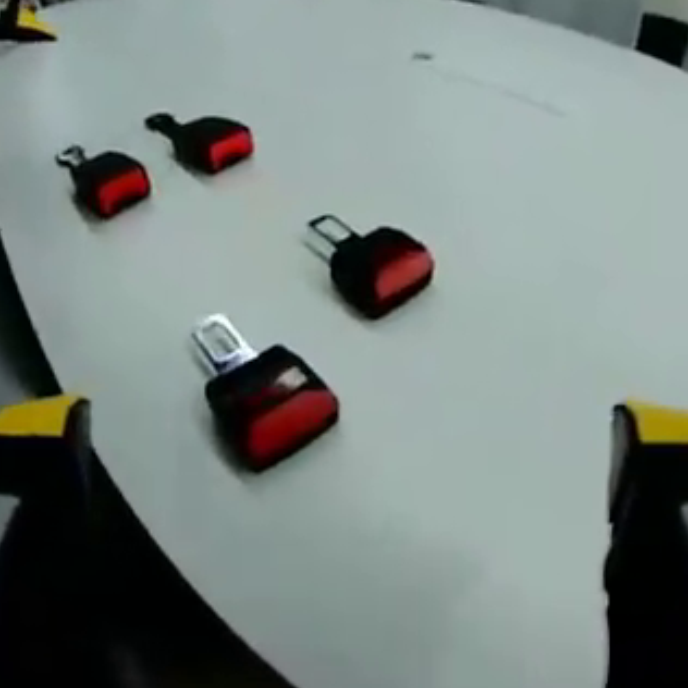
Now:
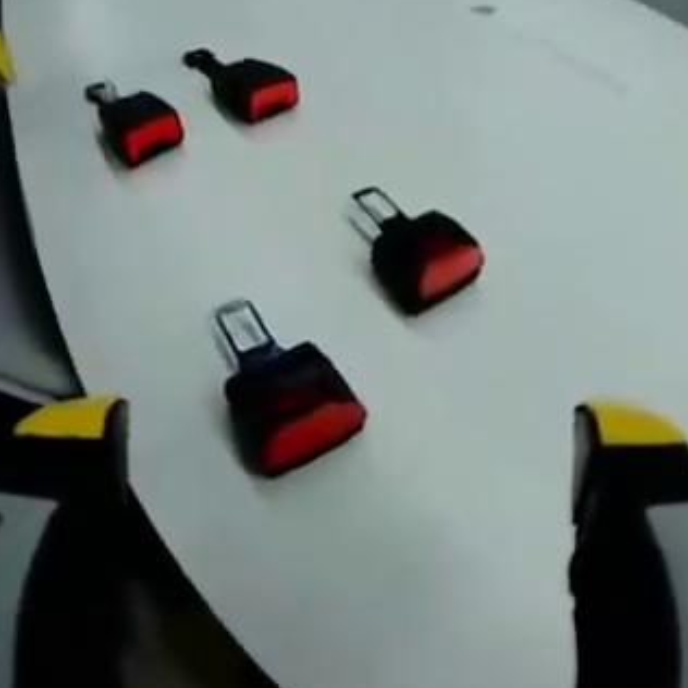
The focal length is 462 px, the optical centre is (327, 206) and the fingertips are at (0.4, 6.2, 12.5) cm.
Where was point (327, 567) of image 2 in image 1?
[321, 554]
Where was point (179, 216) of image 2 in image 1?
[152, 257]
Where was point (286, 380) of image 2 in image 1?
[259, 379]
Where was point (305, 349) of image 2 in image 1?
[276, 351]
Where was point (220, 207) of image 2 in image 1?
[189, 246]
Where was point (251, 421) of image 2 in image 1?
[231, 420]
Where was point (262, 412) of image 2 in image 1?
[240, 410]
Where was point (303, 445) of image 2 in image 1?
[283, 436]
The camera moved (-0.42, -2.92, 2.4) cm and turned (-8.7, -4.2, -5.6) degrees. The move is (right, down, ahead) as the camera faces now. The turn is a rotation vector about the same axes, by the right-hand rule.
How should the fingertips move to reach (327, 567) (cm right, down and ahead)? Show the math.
In image 1: (321, 554)
Lens distortion: too large to triangulate
Depth by eye ≈ 14.6 cm
Right of the camera ≈ 0.0 cm
Down from the camera ≈ 14.7 cm
Offset = (right, down, depth) − fingertips = (0.0, 14.7, 14.6) − (0.4, 6.2, 12.5) = (-0.4, 8.5, 2.1) cm
Would closing now pinch that exact spot? no
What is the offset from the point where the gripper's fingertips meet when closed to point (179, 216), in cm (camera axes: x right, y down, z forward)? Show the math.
In image 1: (152, 257)
Lens distortion: small
Without the rotation = (152, 257) rotated by (8.7, 4.2, 5.6) degrees = (190, 171)
Disparity in y = 171 − 216 = -45 px
Pixels from centre = 171 − 206 = -35 px
Depth = (focal length × move down − pixels from centre × move ahead) ÷ disparity = (462 × (-2.92) − (-35) × 2.4) ÷ (-45) = (-1349.04 − (-84)) ÷ (-45) = -1265.04 ÷ (-45) = 28.1 cm
Right of the camera ≈ -9.4 cm
Down from the camera ≈ 0.6 cm
Offset = (right, down, depth) − fingertips = (-9.4, 0.6, 28.1) − (0.4, 6.2, 12.5) = (-9.8, -5.6, 15.6) cm
Would closing now pinch that exact spot? no
